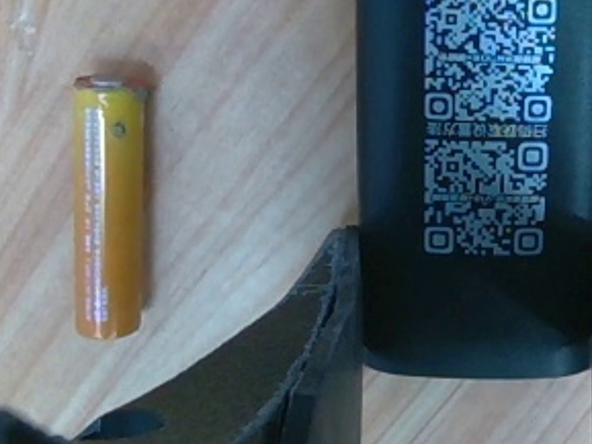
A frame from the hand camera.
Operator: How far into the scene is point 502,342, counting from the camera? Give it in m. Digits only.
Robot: 0.139
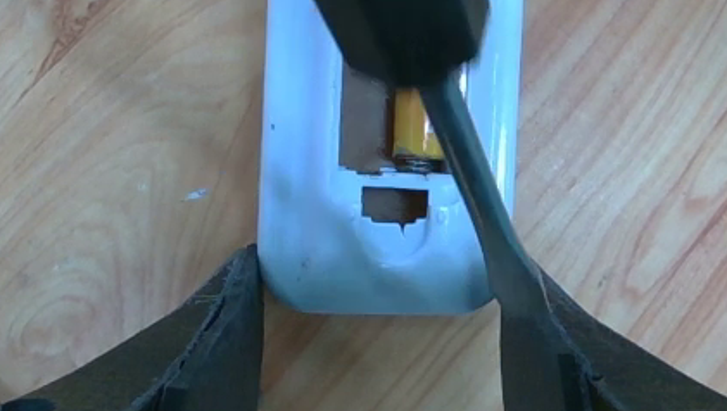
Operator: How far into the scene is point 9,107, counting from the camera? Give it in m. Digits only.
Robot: 0.150
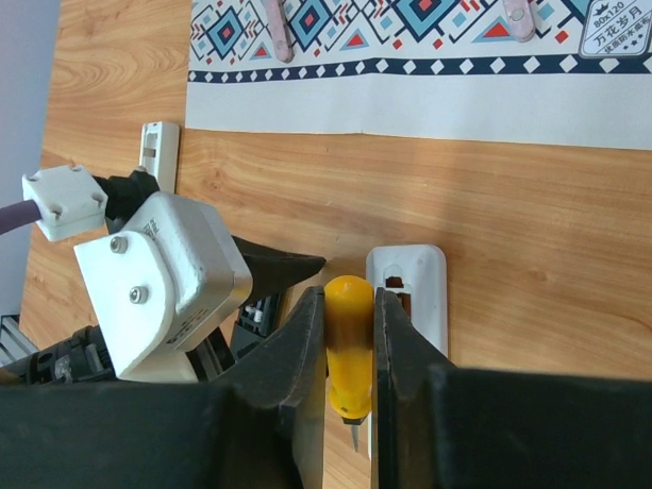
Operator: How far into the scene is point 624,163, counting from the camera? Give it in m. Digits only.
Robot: 0.204
